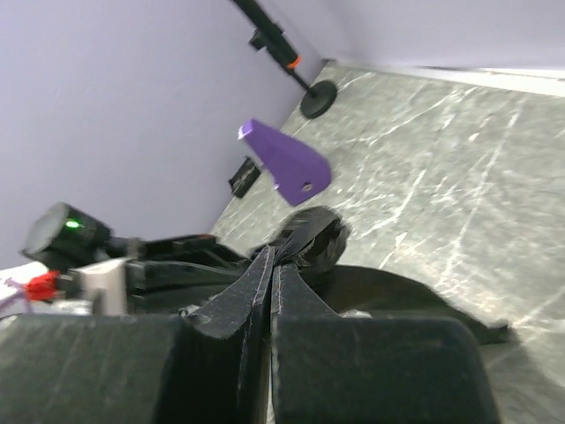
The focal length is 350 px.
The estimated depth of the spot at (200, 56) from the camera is 0.815 m.
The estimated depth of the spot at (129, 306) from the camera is 0.294 m.
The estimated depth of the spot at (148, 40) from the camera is 0.749 m.
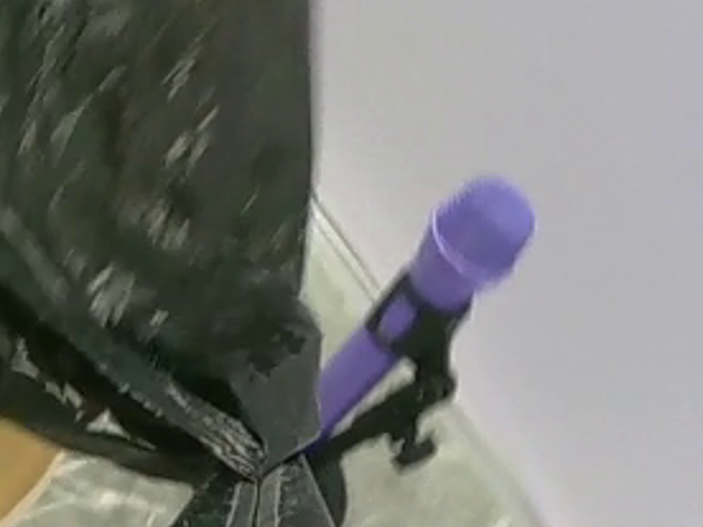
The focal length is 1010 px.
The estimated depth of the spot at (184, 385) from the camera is 0.132 m.
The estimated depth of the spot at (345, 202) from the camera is 0.827 m.
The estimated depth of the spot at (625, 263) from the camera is 0.686 m.
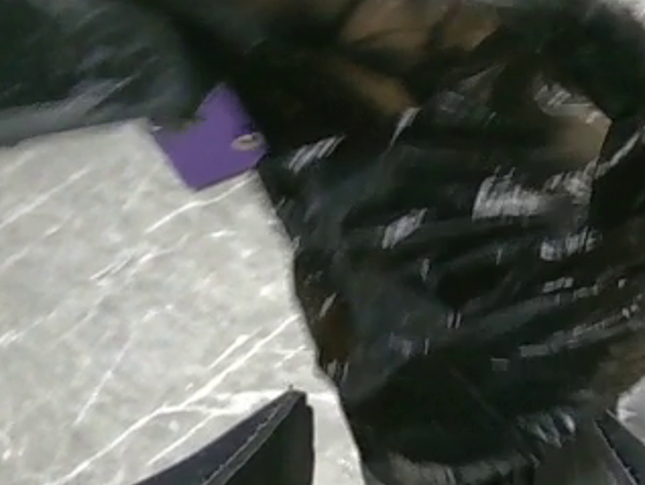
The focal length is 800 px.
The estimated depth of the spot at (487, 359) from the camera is 0.109 m.
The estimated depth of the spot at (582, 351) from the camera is 0.108 m.
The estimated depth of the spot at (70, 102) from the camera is 0.120 m.
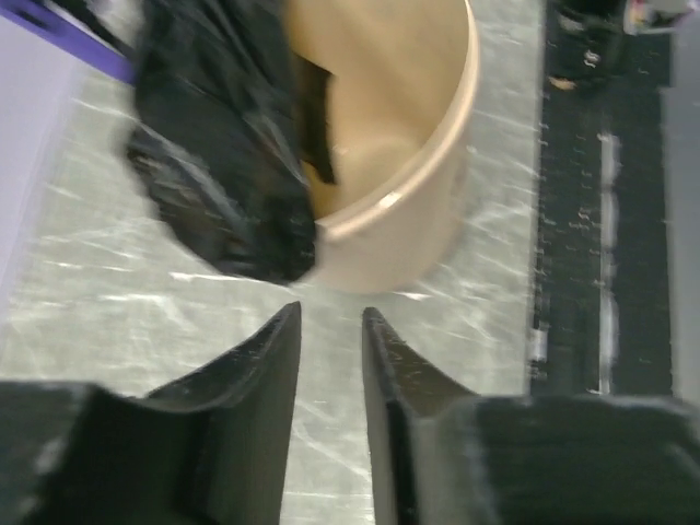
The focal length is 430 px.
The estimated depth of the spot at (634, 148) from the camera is 0.429 m.
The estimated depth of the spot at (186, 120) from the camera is 0.218 m.
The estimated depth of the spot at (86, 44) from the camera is 0.529 m.
